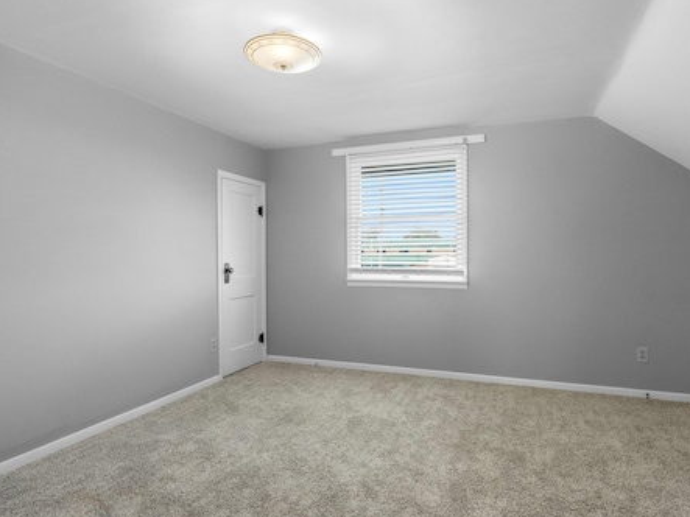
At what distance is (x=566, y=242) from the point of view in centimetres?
364

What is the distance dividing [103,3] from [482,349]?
12.5 feet

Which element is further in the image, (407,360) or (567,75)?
(407,360)

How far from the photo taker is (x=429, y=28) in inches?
88.8

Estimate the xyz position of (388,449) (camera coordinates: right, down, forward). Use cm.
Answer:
(29, 123, 263)

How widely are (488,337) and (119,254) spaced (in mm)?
3269

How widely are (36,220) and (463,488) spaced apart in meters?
2.98

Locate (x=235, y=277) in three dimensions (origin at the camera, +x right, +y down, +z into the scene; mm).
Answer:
(-1143, 205, 4393)

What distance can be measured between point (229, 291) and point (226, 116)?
1.73 meters

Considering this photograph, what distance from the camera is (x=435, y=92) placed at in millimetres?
3139

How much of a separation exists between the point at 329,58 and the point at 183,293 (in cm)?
236

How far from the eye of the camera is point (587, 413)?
10.2 feet

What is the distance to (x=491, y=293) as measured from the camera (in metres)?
3.91

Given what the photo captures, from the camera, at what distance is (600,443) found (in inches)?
103

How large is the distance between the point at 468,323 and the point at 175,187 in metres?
2.98

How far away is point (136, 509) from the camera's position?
6.77ft

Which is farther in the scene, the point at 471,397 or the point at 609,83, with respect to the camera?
the point at 471,397

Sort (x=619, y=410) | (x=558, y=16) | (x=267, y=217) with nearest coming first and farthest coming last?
(x=558, y=16) < (x=619, y=410) < (x=267, y=217)

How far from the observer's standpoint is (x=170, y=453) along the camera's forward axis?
2645 millimetres

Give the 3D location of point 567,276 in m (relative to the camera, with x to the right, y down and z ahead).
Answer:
(2.02, 0.16, 3.64)

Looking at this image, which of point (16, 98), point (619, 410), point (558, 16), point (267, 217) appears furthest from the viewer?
point (267, 217)

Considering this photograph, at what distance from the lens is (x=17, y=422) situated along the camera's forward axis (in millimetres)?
2532

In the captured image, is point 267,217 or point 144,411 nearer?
point 144,411
